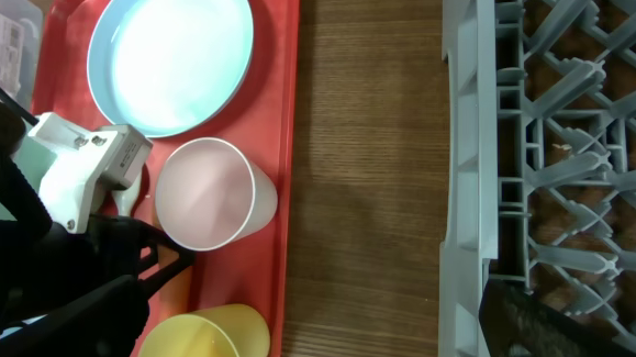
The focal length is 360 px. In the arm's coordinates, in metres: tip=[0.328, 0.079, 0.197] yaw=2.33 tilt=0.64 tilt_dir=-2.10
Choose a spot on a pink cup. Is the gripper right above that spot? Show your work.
Pink cup: at (216, 191)
Going straight down, the gripper lands at: (361, 251)
Error right in the picture: about -0.122 m
Error up in the picture: about 0.049 m
Picture right, in the arm's axes = (cos(yaw), sin(yaw)) = (cos(2.33), sin(2.33)) = (-0.688, 0.725)
Picture up, in the arm's axes = (-sin(yaw), cos(yaw)) = (-0.725, -0.688)
Move = error right * picture right + error up * picture up = -0.122 * (-0.688, 0.725) + 0.049 * (-0.725, -0.688) = (0.048, -0.122) m
Target = tip + move = (0.328, 0.079) + (0.048, -0.122) = (0.376, -0.043) m
Distance to move = sqrt(0.048^2 + (-0.122)^2) = 0.131 m
Lined up (within 0.02 m)? 0.131 >= 0.02, so no
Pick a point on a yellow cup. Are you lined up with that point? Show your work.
Yellow cup: at (229, 336)
Going straight down, the gripper lands at: (361, 251)
Error right in the picture: about -0.074 m
Error up in the picture: about -0.048 m
Picture right, in the arm's axes = (cos(yaw), sin(yaw)) = (cos(2.33), sin(2.33)) = (-0.688, 0.725)
Picture up, in the arm's axes = (-sin(yaw), cos(yaw)) = (-0.725, -0.688)
Move = error right * picture right + error up * picture up = -0.074 * (-0.688, 0.725) + (-0.048) * (-0.725, -0.688) = (0.086, -0.021) m
Target = tip + move = (0.328, 0.079) + (0.086, -0.021) = (0.414, 0.058) m
Distance to move = sqrt(0.086^2 + (-0.021)^2) = 0.089 m
Lined up (within 0.02 m)? 0.089 >= 0.02, so no
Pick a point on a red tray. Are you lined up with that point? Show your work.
Red tray: at (238, 270)
Going straight down, the gripper lands at: (361, 251)
Error right in the picture: about -0.106 m
Error up in the picture: about -0.019 m
Picture right, in the arm's axes = (cos(yaw), sin(yaw)) = (cos(2.33), sin(2.33)) = (-0.688, 0.725)
Picture up, in the arm's axes = (-sin(yaw), cos(yaw)) = (-0.725, -0.688)
Move = error right * picture right + error up * picture up = -0.106 * (-0.688, 0.725) + (-0.019) * (-0.725, -0.688) = (0.087, -0.064) m
Target = tip + move = (0.328, 0.079) + (0.087, -0.064) = (0.415, 0.015) m
Distance to move = sqrt(0.087^2 + (-0.064)^2) = 0.108 m
Lined up (within 0.02 m)? 0.108 >= 0.02, so no
